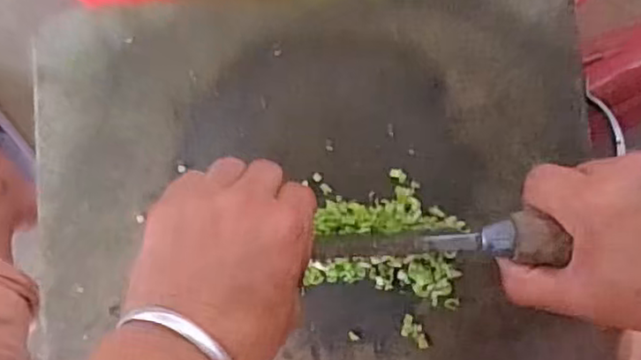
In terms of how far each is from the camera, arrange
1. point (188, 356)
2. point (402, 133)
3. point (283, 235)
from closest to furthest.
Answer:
point (188, 356), point (283, 235), point (402, 133)

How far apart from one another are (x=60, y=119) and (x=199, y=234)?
0.195m

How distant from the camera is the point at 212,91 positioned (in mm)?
439

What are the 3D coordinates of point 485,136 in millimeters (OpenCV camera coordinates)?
(105, -27, 423)

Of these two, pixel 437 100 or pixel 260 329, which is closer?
pixel 260 329

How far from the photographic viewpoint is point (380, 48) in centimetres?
43.3

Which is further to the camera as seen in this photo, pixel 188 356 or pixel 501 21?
pixel 501 21

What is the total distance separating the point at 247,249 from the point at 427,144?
0.169 meters

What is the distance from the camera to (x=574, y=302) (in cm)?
32.2

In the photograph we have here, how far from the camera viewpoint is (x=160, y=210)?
317 mm

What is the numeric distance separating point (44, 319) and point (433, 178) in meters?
0.267

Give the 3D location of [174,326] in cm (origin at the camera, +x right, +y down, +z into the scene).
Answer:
(-6.3, 6.4, 28.4)

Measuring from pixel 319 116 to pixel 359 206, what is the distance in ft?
0.215

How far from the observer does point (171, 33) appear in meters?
0.446

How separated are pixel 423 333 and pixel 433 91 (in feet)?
0.507

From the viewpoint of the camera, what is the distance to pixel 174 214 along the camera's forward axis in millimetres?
311

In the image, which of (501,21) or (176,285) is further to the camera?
(501,21)

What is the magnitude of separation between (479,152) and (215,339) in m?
0.219

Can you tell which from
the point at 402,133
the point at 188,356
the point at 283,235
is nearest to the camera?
the point at 188,356

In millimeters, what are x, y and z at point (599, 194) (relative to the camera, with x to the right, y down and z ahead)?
(129, 7, 304)

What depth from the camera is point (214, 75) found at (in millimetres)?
440

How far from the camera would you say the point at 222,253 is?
11.76 inches

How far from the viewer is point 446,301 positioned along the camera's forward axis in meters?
0.410
